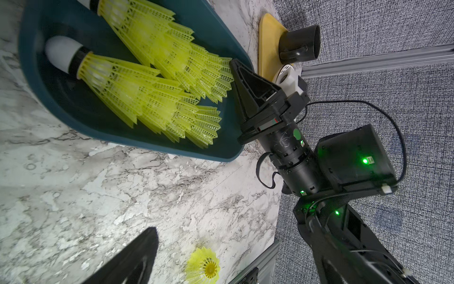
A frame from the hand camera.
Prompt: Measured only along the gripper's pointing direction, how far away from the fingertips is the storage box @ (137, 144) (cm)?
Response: 6.2 cm ahead.

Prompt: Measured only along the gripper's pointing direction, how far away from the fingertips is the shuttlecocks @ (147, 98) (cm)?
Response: 10.0 cm ahead.

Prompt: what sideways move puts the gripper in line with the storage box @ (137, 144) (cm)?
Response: Best guess: 8.3 cm to the left.

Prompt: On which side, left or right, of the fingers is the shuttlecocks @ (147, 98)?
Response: left

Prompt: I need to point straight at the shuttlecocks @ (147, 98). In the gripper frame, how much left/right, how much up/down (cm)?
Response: The gripper should go 8.5 cm to the left and 5.5 cm up.

